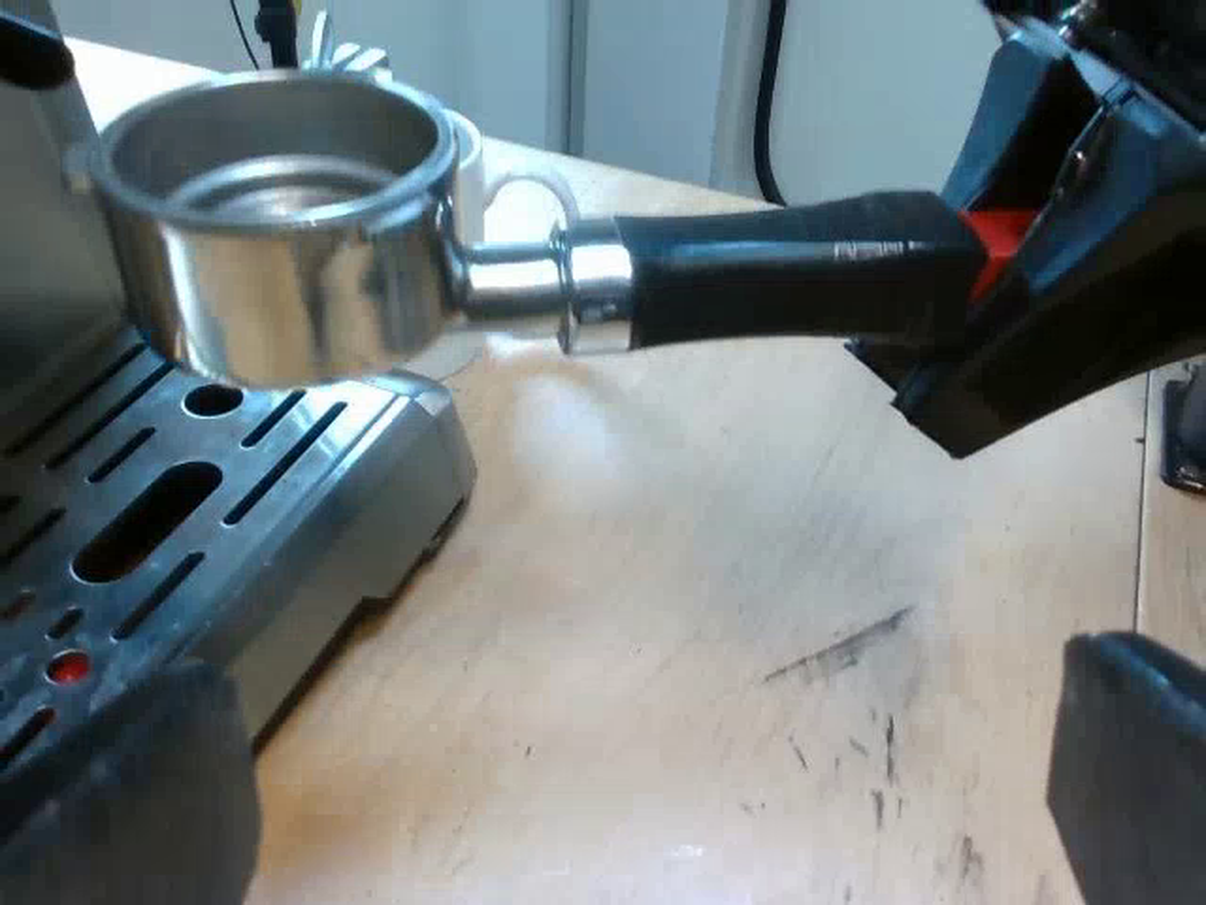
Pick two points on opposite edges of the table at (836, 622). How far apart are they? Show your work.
Physical size ≈ 26.9 cm
Edge pixels: (372, 622), (1131, 622)
Apparent size = 1131 - 372 = 759 px
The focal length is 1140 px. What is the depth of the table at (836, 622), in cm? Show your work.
Distance from the camera = focal length · physical size / apparent size = 1140 · 26.9 / 759 = 40.4 cm
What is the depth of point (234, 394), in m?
0.388
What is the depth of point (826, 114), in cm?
132.7
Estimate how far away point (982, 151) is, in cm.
24.4
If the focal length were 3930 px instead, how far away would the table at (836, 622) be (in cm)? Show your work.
Distance from the camera = focal length · physical size / apparent size = 3930 · 26.9 / 759 = 139.3 cm
